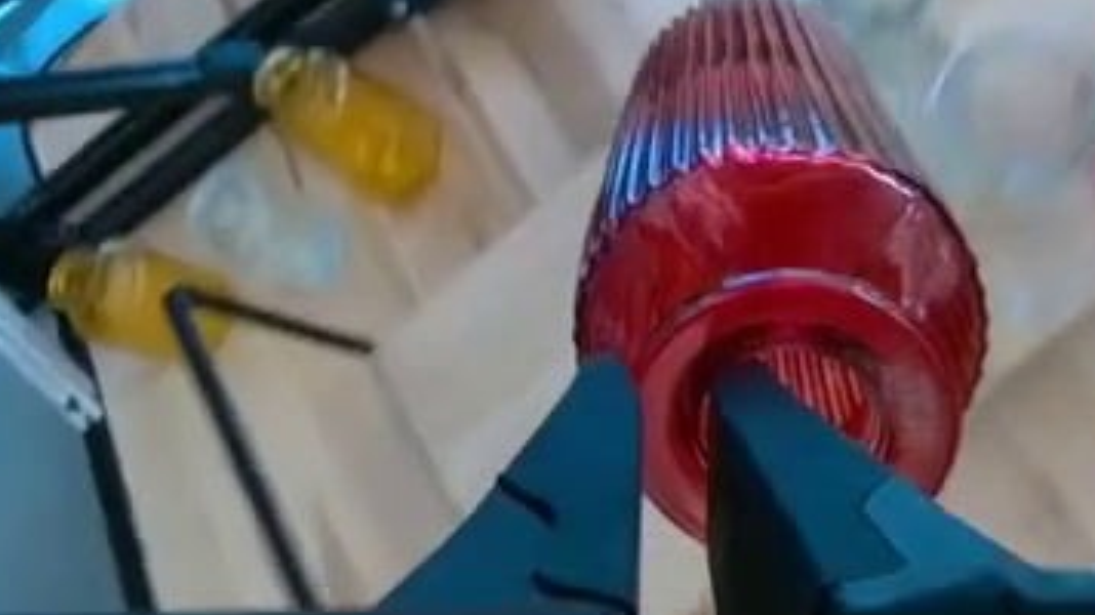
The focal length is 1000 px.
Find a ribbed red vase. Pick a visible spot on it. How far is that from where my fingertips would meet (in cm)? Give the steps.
Where the fingertips would meet: at (666, 401), depth ≈ 10.9 cm
Ribbed red vase: at (776, 232), depth ≈ 11.4 cm
Forward = object depth - fingertip depth = 11.4 - 10.9 = 0.5 cm
Right of the fingertips ≈ 1.3 cm
Down from the fingertips ≈ -1.8 cm
Distance = √(forward² + right² + down²) = √(0.5² + 1.3² + (-1.8)²) = 2.3 cm
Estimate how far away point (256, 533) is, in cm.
56.3
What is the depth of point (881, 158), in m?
0.12
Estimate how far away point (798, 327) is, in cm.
10.9
